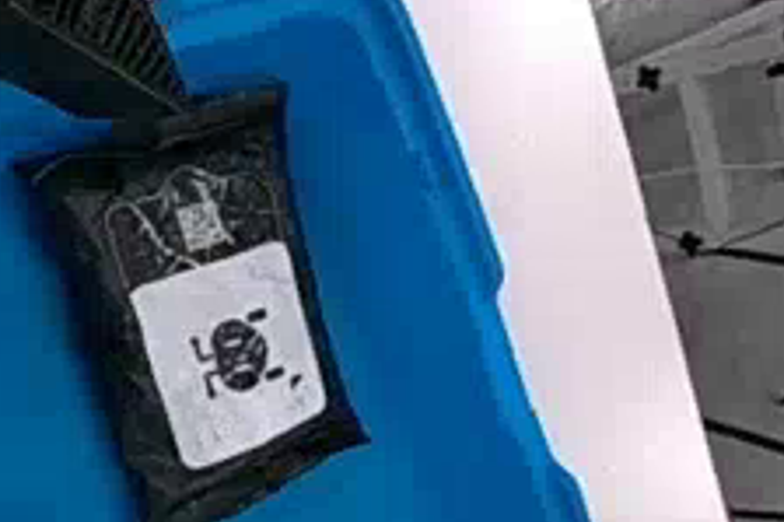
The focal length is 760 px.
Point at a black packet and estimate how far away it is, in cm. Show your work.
Pixel: (176, 218)
Endpoints: (91, 349), (309, 274)
Apparent span = √((309 − 91)² + (349 − 274)²) = 231 px
Real span ≈ 7.5 cm
Distance = focal length × real span ÷ apparent span = 760 × 7.5 ÷ 231 = 24.7 cm
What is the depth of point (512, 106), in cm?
37.4
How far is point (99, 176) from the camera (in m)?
0.225
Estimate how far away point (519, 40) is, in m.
0.376
